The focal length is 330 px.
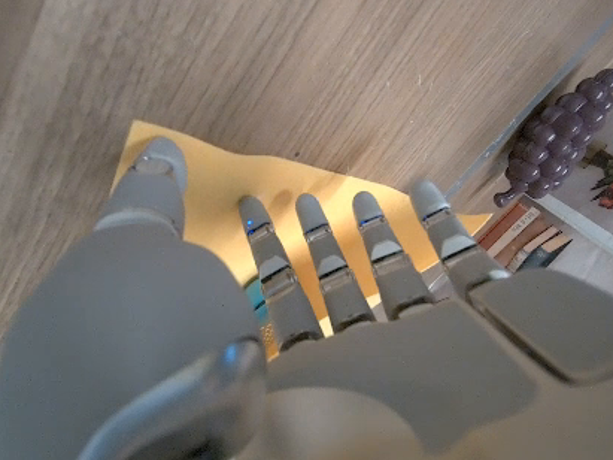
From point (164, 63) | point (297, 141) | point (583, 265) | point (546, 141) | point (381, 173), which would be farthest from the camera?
point (583, 265)

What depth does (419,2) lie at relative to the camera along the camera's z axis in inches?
6.39

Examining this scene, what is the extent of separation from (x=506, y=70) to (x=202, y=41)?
0.218 metres

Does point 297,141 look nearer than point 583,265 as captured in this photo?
Yes

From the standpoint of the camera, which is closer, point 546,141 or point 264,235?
point 264,235

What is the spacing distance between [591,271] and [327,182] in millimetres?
506

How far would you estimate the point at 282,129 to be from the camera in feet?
0.544

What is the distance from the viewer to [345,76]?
167 millimetres

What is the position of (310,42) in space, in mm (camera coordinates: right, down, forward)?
(2, -74, 146)

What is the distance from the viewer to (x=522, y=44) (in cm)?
23.1

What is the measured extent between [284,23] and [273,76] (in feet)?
0.063

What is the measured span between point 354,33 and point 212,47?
6.7 cm

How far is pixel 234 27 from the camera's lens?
12.4cm

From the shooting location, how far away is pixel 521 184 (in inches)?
13.81

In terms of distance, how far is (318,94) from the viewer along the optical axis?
165 millimetres

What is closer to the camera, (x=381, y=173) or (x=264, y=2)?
(x=264, y=2)

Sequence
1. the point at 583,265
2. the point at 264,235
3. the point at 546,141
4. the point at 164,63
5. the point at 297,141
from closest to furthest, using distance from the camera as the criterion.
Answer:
the point at 164,63 < the point at 264,235 < the point at 297,141 < the point at 546,141 < the point at 583,265

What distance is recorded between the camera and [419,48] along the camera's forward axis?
18.3 centimetres

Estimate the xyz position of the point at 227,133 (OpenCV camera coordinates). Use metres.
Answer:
(-0.036, -0.039, 0.149)

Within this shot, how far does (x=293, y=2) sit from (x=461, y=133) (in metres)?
0.185

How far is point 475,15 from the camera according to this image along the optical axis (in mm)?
187

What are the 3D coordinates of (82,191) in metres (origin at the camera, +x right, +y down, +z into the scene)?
(-0.088, -0.014, 0.128)

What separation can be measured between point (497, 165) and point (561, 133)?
0.183 ft
